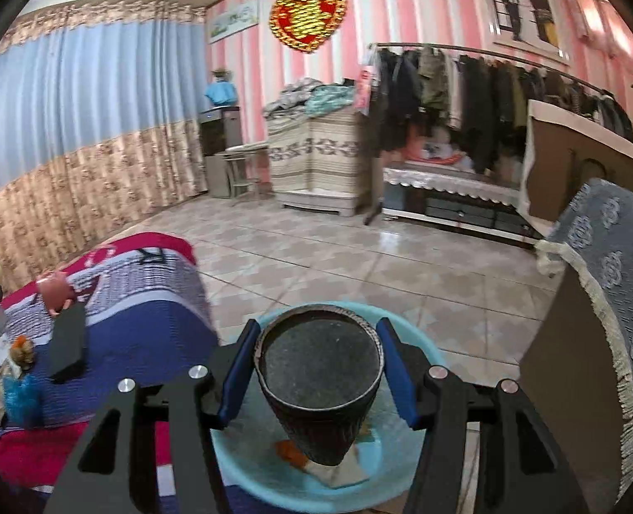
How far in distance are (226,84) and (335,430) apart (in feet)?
10.14

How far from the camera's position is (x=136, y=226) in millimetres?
2171

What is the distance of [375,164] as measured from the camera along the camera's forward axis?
1.96 m

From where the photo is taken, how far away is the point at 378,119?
143.1cm

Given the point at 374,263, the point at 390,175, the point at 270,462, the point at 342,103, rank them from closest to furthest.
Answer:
1. the point at 270,462
2. the point at 374,263
3. the point at 342,103
4. the point at 390,175

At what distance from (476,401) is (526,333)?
1.16 m

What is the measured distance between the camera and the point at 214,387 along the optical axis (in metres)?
0.07

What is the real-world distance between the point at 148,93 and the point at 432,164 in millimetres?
2848

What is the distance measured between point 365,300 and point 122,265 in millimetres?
939

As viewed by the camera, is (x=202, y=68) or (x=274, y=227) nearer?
(x=274, y=227)

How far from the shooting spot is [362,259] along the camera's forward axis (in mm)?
1414

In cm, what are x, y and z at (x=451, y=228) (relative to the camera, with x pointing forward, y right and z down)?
(169.2, 98.4, -20.5)

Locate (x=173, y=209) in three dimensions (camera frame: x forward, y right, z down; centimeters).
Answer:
(250.2, -157.7, -52.1)

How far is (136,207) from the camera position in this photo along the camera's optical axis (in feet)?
7.21

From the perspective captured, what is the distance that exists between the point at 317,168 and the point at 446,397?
1945 mm

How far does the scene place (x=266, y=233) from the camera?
1.78m

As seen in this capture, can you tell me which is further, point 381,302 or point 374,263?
point 374,263

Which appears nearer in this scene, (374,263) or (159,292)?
(159,292)

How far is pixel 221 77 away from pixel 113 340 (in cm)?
302.1

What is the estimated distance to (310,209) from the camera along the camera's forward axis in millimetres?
2154

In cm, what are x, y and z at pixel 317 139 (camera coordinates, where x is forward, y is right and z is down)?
(175.6, 0.9, -86.6)

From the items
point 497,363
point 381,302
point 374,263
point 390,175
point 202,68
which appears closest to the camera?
point 497,363

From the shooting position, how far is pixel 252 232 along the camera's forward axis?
1.81 meters
